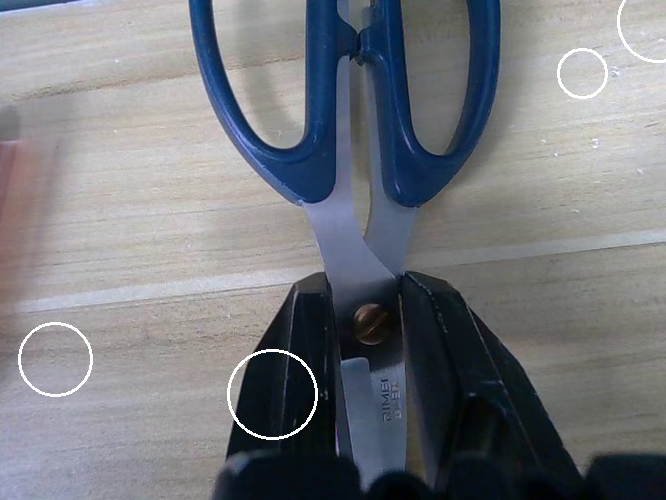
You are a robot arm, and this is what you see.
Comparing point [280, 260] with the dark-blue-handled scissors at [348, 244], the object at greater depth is point [280, 260].
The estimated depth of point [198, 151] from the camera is 5 inches.
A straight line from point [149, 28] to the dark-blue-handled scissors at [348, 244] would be 4 inches long.
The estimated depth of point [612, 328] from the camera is 4 inches.
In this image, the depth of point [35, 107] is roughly 5 inches.
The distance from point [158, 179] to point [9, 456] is 4 inches.
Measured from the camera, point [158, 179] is 5 inches away.
